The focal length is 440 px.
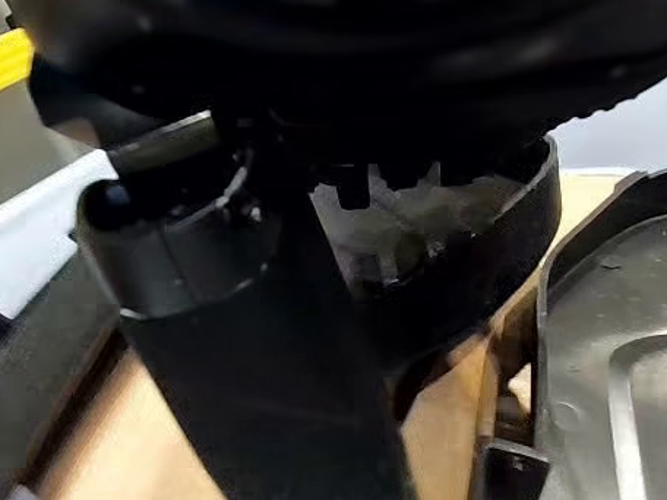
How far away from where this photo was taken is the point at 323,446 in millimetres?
70

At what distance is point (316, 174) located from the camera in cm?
6.5

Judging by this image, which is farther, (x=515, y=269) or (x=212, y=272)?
(x=515, y=269)

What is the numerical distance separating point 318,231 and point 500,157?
2.8 centimetres

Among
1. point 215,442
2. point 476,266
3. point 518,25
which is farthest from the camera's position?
point 476,266

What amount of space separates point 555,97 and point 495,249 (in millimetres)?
45

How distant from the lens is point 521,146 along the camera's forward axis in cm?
6.0

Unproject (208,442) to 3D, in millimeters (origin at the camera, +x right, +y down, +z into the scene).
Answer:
(-19, 29, 66)

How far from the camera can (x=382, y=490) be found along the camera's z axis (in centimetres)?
7.5

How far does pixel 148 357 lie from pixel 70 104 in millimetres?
35

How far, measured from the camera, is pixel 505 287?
0.316 feet

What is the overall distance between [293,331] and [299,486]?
28mm

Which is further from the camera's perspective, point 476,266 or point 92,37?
point 476,266

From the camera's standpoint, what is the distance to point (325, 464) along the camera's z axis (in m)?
0.071

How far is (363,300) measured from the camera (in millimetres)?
86

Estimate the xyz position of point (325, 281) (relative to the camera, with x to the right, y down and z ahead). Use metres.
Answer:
(-0.001, 0.005, 0.066)

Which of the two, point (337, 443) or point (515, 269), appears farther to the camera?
point (515, 269)

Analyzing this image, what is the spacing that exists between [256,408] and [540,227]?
74 millimetres

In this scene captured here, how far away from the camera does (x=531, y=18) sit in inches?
1.77

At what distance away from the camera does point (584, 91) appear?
5.2 centimetres

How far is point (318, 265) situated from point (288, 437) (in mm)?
27

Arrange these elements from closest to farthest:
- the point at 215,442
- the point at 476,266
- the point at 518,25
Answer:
the point at 518,25 < the point at 215,442 < the point at 476,266

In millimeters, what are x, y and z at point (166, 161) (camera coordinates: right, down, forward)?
(-23, -12, 62)
